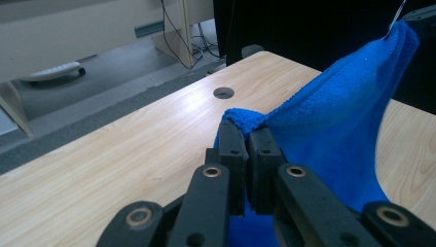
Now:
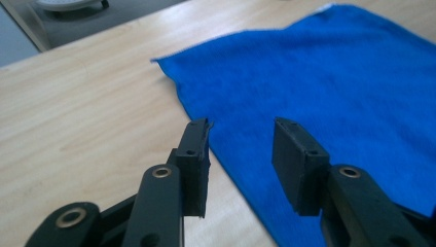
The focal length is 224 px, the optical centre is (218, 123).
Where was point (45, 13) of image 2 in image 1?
[22, 83]
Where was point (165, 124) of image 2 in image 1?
hidden
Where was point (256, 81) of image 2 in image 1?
hidden
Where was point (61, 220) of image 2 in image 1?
on the gripper
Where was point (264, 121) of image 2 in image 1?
hidden
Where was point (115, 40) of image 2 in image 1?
[95, 143]
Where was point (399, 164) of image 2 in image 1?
hidden
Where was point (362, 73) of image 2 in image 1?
hidden
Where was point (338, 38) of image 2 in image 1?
hidden
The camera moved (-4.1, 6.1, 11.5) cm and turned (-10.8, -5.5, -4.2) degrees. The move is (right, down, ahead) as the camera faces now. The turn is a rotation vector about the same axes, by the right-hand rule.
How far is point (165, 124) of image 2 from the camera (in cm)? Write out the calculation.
Same point in image 1: hidden, so can't triangulate
Estimated depth ~ 22.4 cm
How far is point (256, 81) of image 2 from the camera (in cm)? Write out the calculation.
Same point in image 1: hidden, so can't triangulate
Estimated depth ~ 25.0 cm
